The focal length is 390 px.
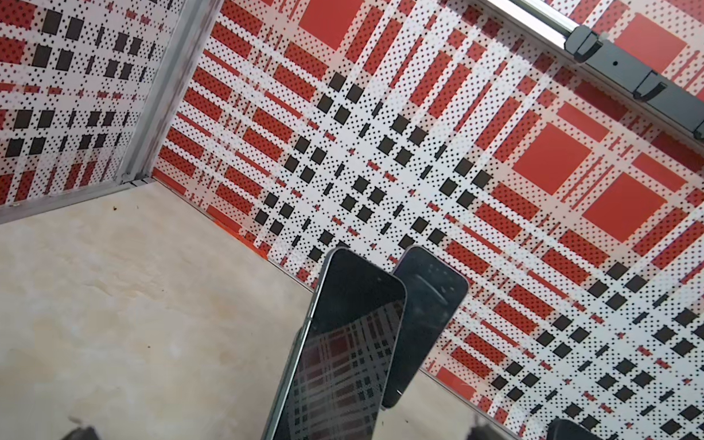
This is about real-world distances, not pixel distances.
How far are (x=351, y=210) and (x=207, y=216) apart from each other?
24.6cm

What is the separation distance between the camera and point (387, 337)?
0.281 metres

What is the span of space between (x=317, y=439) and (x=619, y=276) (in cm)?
56.4

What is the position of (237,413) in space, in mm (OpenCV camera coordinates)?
(-102, 161, 328)

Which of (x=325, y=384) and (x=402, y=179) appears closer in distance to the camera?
(x=325, y=384)

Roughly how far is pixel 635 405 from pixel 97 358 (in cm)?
76.8

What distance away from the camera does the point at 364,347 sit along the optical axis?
0.269 m

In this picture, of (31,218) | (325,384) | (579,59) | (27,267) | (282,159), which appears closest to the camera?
(325,384)

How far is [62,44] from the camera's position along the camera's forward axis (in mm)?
366

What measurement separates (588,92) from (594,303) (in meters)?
0.286

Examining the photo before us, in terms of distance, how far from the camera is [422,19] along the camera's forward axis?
0.558 meters

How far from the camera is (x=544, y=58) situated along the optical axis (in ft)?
1.849

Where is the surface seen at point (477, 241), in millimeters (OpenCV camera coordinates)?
(184, 31, 639)

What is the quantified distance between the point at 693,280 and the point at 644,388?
170 millimetres

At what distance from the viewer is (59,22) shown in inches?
13.77

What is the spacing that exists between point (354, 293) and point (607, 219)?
489 millimetres

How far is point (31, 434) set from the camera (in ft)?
0.679

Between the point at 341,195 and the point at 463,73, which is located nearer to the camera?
the point at 463,73

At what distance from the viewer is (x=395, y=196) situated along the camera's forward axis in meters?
0.629

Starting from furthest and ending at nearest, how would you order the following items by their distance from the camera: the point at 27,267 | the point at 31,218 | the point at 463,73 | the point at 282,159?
the point at 282,159 → the point at 463,73 → the point at 31,218 → the point at 27,267

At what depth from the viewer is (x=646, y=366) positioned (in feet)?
2.188

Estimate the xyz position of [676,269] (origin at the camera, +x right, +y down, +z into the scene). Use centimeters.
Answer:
(43.7, 6.6, 62.6)

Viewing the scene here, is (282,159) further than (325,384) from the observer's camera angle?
Yes
